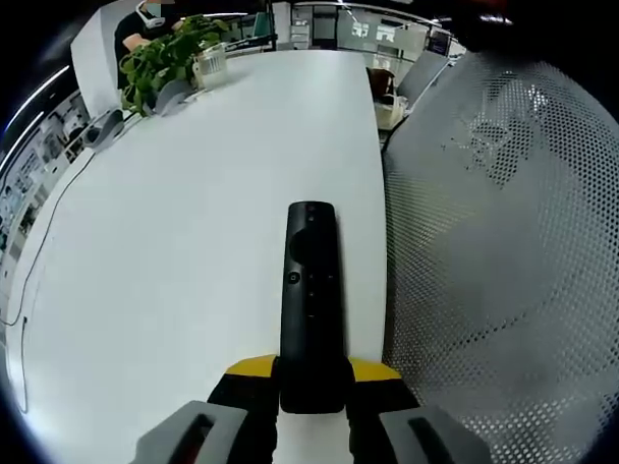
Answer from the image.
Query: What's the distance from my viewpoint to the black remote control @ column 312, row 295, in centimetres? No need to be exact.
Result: 12 cm or so.
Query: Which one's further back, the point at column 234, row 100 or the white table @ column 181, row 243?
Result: The point at column 234, row 100 lies farther out.
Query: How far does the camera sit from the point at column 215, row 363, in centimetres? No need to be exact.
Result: Maybe 11 cm.
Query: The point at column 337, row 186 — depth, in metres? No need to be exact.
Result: 0.20 m.
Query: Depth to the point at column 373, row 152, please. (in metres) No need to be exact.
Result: Roughly 0.23 m.
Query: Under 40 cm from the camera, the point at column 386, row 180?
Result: yes
